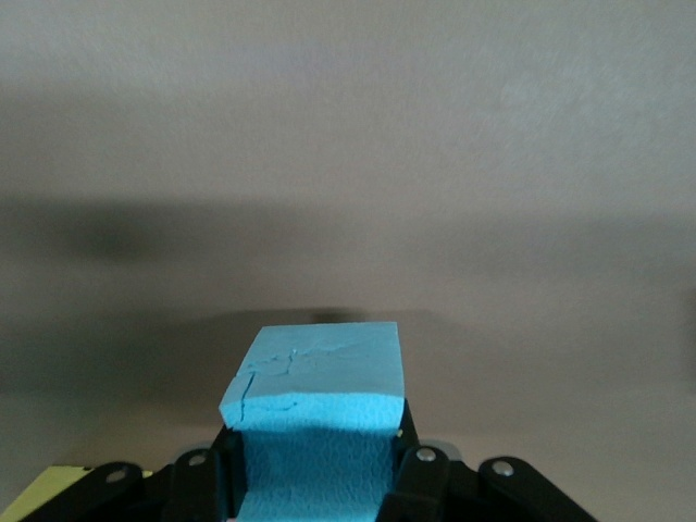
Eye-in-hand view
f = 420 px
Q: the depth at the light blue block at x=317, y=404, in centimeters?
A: about 12.5cm
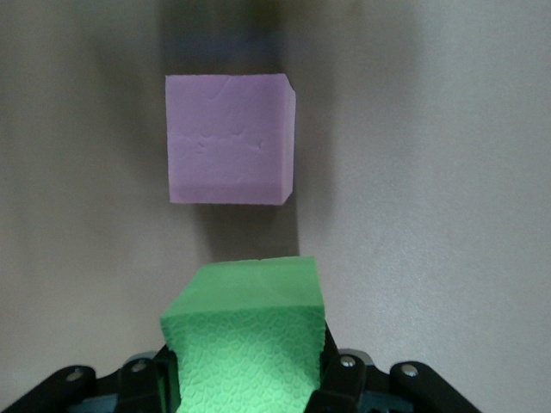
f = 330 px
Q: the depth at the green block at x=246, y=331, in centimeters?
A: about 11.6cm
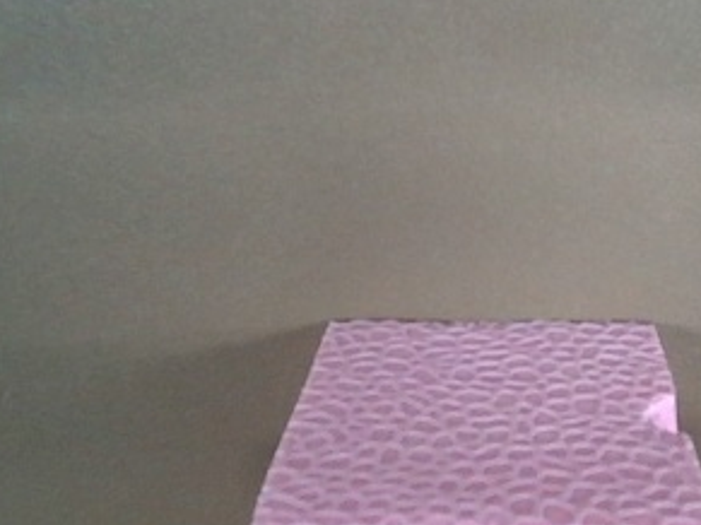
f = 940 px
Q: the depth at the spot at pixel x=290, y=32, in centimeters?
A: about 15.5cm
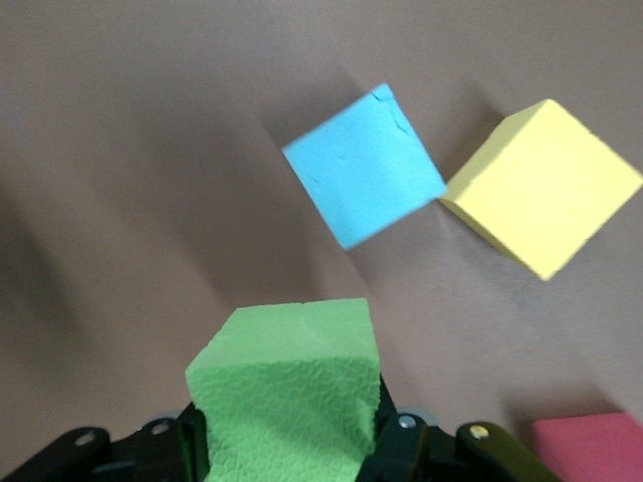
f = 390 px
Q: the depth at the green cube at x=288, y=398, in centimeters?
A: about 11.5cm
